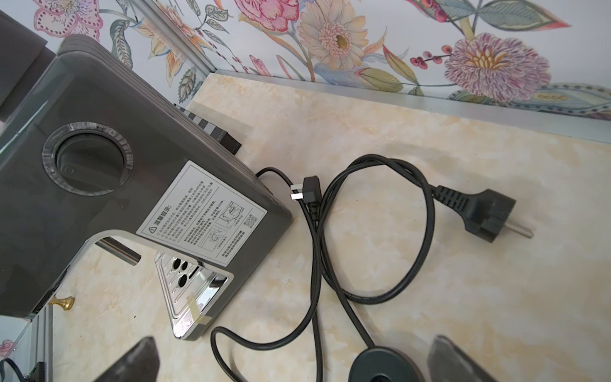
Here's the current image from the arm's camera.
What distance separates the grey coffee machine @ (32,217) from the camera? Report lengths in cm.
Depth: 19.7 centimetres.
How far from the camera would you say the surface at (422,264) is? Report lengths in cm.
Maybe 24.4 centimetres.
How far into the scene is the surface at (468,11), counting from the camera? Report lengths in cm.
Close to 24.9 centimetres.
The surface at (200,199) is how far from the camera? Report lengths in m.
The depth is 0.269 metres.
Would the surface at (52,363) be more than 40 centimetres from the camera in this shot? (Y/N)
Y
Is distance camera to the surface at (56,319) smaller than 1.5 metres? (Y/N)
Y
